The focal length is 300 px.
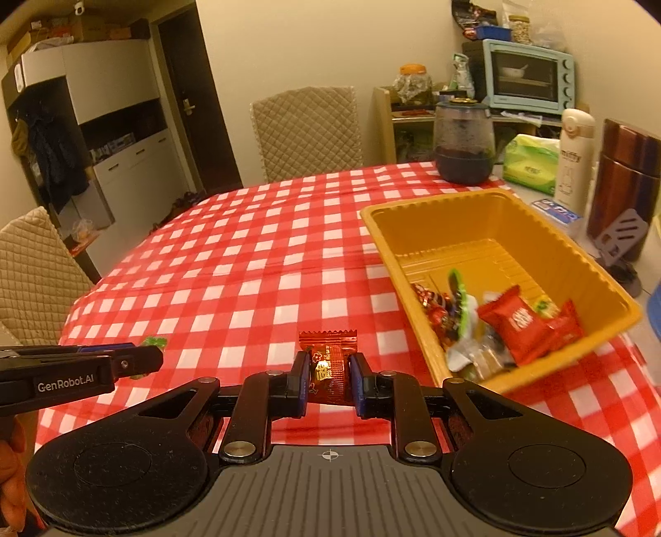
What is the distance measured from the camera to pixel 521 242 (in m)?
0.33

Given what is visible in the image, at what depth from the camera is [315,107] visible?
3.559 feet

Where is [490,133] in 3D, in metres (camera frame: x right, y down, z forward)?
(0.306, -0.288, 0.476)

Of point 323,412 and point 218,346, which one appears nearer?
point 323,412

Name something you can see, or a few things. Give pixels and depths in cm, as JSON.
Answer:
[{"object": "yellow tray", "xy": [488, 215], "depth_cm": 37.7}, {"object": "red-wrapped candy", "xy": [329, 364], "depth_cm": 13.1}]

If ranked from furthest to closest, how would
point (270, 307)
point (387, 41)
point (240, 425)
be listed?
point (387, 41), point (270, 307), point (240, 425)

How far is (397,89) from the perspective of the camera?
1.07 meters

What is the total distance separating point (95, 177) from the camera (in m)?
1.69

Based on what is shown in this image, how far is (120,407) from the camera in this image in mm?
267

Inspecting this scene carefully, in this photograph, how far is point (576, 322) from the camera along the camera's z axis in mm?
220

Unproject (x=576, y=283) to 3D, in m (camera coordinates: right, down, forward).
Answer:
(0.257, -0.002, 0.245)

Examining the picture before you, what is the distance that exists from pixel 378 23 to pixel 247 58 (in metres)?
0.62

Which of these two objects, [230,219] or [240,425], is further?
[230,219]

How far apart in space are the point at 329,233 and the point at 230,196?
1.165 ft

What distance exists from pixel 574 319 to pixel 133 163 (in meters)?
2.87

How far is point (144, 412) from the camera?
0.217ft

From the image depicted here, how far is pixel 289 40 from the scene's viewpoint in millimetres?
1061

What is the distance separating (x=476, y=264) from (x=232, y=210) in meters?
0.49
